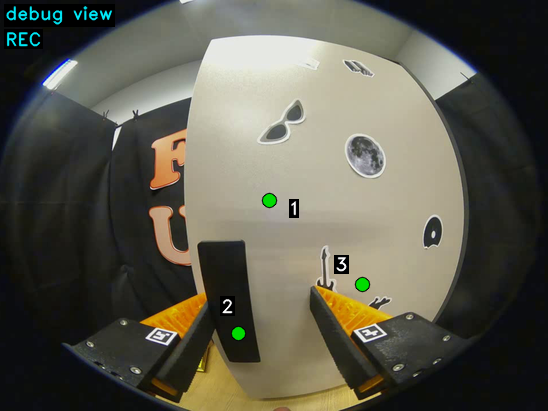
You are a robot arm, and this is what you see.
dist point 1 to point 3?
12.3 cm.

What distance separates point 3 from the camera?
14.5 cm.

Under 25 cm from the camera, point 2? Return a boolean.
True

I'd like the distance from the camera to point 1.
13.8 cm.

